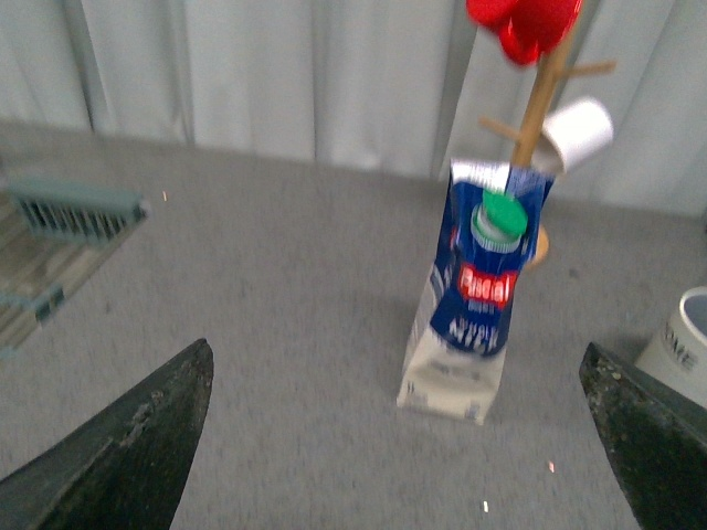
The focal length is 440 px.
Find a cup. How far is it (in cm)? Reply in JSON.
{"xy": [578, 129], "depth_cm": 46.3}
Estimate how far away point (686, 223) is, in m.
0.634
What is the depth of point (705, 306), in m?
0.369
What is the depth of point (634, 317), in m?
0.480
